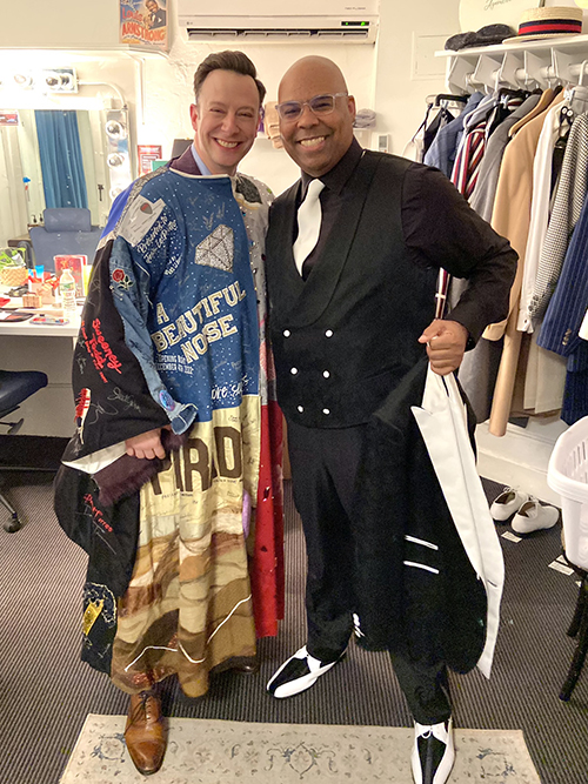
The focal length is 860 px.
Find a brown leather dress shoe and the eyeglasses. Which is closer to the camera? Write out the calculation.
Brown leather dress shoe: pixel (146, 732), depth ≈ 215.6 cm
Eyeglasses: pixel (313, 105), depth ≈ 184.9 cm
Comparison: 184.9 < 215.6
Closer: eyeglasses
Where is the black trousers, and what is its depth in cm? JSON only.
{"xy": [335, 558], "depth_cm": 216.5}
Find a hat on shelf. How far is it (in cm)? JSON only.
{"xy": [548, 24], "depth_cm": 277.4}
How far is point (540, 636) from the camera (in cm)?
257.2
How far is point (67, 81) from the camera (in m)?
3.42
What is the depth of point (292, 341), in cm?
197.1
